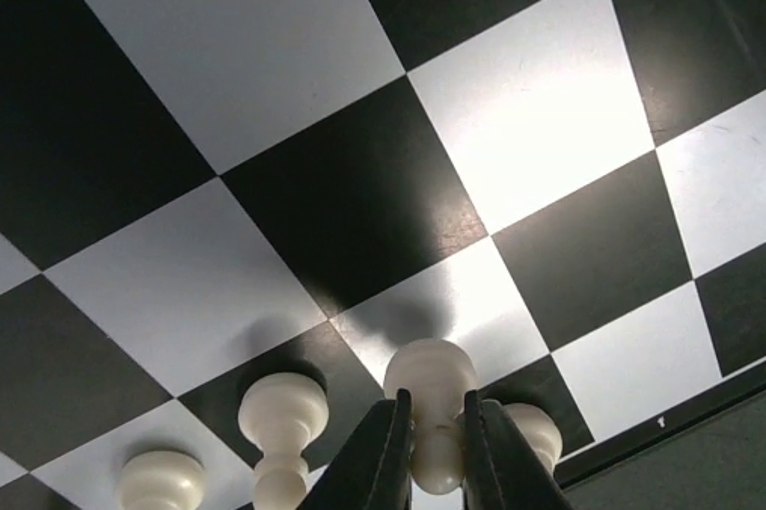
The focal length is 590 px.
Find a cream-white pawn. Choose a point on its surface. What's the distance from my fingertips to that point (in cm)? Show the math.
Where the fingertips would meet: pixel (439, 428), depth ≈ 9.6 cm
Cream-white pawn: pixel (435, 370), depth ≈ 10.0 cm
Ahead = object depth − fingertip depth = 10.0 − 9.6 = 0.4 cm
Right of the fingertips ≈ -0.1 cm
Down from the fingertips ≈ -0.8 cm
Straight-line distance = √(ahead² + right² + down²) = √(0.4² + (-0.1)² + (-0.8)²) = 0.9 cm
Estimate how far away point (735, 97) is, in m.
0.097
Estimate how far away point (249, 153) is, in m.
0.086
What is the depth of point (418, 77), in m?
0.086
